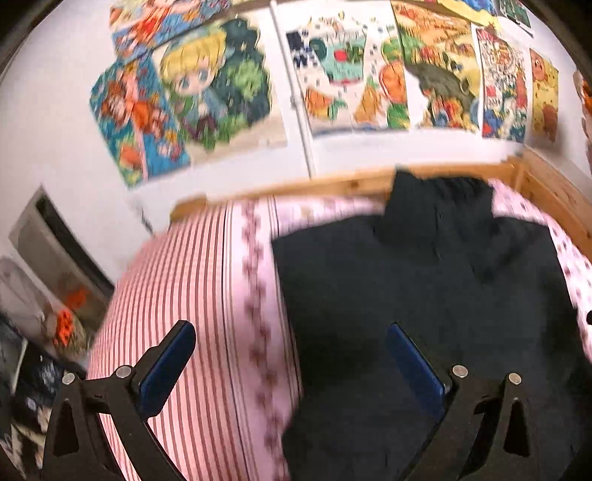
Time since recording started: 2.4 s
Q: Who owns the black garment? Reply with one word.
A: Unknown
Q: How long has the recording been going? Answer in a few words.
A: 2.4 seconds
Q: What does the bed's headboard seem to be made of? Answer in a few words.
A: Light brown wood
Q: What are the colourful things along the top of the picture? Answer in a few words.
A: Colourful pictures on the wall
Q: How far from the camera would you say the dark sweater at [426, 288] is (centimeters)? Answer in a sentence.
A: The dark sweater at [426, 288] appears at a camera distance of 24.4 centimetres.
Q: Tell me how far into the scene the spot at pixel [296, 172] sits, measured from the camera. Use centimeters. Answer in a sentence.
A: The depth of the spot at pixel [296, 172] is 58.1 centimetres.
Q: How much deeper does the spot at pixel [420, 206] sit in the image than the spot at pixel [449, 366] (centimeters)? Answer in a sentence.
A: The extra depth of the spot at pixel [420, 206] over the spot at pixel [449, 366] is 23.2 centimetres.
